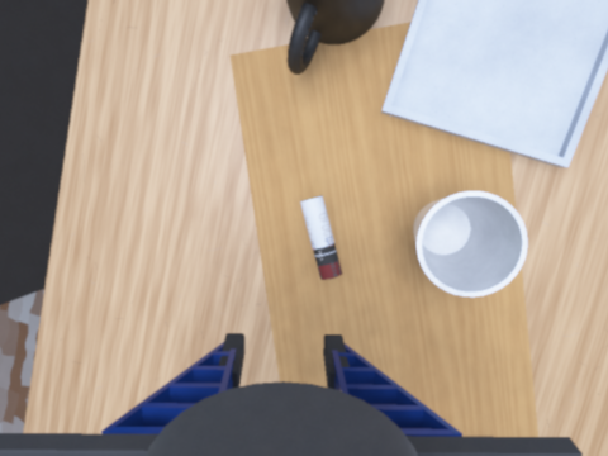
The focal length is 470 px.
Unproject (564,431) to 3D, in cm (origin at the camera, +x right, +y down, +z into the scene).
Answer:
(21.1, 16.5, 38.5)

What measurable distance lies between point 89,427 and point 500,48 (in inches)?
18.59

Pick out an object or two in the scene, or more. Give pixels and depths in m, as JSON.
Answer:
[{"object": "cup", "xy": [470, 242], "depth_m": 0.363}, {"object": "battery", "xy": [321, 237], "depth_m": 0.366}, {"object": "tray", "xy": [507, 71], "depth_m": 0.355}]

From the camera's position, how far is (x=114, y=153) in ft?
1.289

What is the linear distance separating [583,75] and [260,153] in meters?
0.249

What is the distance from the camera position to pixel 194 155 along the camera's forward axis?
387 mm

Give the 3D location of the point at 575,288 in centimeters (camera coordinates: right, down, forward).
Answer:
(21.2, 4.7, 37.2)

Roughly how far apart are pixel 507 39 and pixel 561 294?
0.657 feet

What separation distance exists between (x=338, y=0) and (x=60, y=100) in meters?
0.707

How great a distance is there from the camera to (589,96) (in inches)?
13.47

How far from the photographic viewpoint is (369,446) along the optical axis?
0.082 m

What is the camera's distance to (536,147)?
359mm

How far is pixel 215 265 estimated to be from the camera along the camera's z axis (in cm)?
39.6

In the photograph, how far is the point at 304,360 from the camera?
0.397 metres

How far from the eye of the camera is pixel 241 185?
386 millimetres
